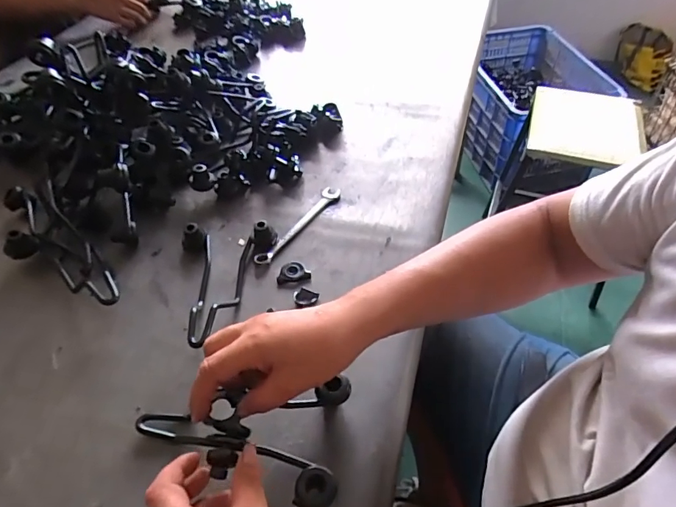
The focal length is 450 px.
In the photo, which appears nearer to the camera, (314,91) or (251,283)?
(251,283)

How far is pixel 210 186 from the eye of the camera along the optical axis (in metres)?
0.659

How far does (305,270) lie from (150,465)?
0.257 meters

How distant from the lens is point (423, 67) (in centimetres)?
188.4

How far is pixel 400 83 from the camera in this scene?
1.943 metres

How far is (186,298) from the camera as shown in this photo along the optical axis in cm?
54.4

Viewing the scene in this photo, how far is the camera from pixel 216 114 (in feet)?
2.492

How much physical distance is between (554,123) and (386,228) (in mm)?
943

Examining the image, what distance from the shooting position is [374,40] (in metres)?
1.685

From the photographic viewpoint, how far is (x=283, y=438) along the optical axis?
429 mm

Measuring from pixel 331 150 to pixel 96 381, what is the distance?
466 mm

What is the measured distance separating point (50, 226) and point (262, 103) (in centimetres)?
36.3

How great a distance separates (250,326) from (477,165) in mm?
1638

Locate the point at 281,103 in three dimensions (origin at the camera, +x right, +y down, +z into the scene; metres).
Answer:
(-0.222, -0.596, 1.823)

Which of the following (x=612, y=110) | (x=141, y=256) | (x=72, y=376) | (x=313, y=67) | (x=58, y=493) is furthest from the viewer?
(x=313, y=67)

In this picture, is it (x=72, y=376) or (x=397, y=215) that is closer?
(x=72, y=376)

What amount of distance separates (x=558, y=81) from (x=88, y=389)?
2054 mm

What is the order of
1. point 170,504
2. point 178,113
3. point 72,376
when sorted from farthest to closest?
point 178,113
point 72,376
point 170,504

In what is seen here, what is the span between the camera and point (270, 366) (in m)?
0.368

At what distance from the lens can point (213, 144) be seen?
72.0 cm

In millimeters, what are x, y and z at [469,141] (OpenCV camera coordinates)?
(570, -485, 1910)

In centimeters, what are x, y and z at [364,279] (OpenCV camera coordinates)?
(3.4, 3.2, 56.2)

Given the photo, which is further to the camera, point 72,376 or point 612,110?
point 612,110
